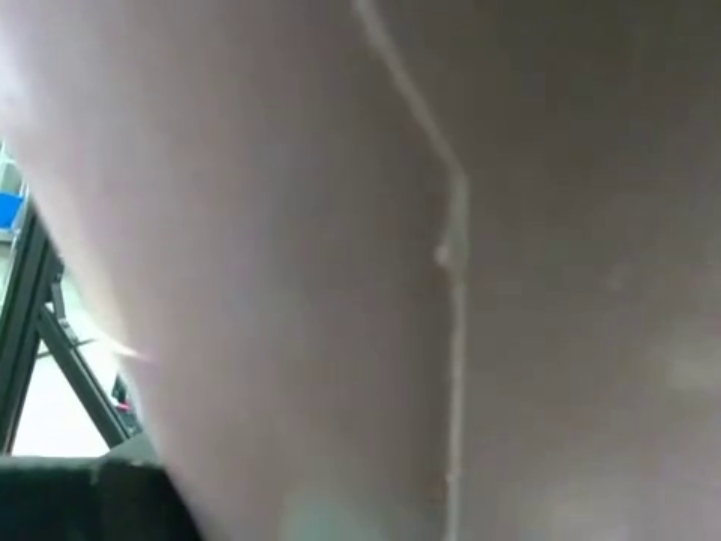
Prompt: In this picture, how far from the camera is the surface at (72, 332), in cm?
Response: Approximately 54.0 cm.

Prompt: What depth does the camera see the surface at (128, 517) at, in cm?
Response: Close to 3.8 cm.

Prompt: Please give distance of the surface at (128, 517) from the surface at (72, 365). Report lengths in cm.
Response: Estimated: 59.1 cm.

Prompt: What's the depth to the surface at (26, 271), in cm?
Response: The depth is 53.3 cm.

